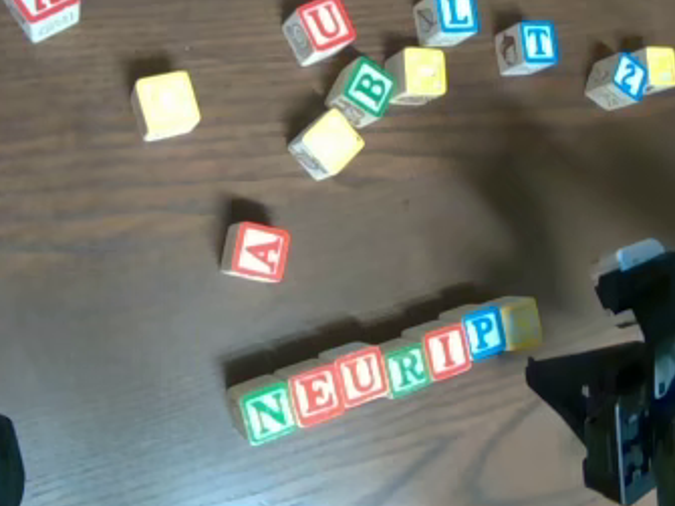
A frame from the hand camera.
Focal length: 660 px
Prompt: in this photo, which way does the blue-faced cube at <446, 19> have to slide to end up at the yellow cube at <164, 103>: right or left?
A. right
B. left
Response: B.

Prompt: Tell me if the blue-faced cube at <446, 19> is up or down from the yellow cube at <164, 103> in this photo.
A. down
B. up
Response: B.

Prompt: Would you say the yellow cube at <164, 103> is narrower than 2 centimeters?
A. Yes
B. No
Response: B.

